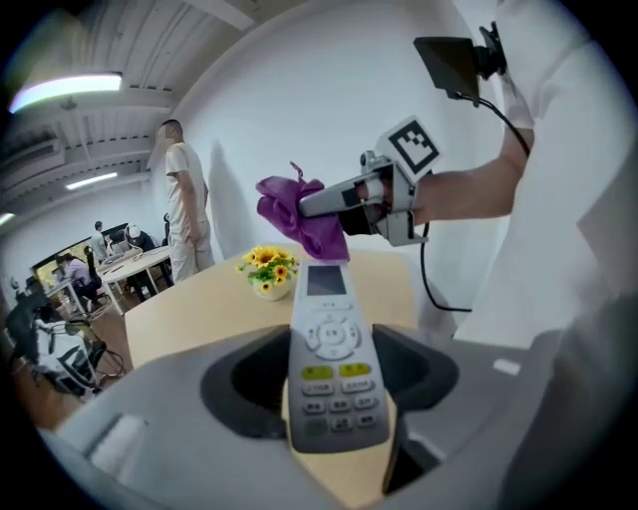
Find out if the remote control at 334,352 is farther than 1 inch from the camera Yes
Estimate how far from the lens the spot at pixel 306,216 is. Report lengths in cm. 17.9 centimetres
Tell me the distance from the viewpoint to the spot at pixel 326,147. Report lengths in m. 0.687 metres
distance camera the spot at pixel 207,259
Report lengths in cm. 104.4 centimetres
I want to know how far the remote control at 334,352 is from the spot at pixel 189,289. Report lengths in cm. 70.6 centimetres
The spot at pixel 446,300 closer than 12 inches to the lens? No
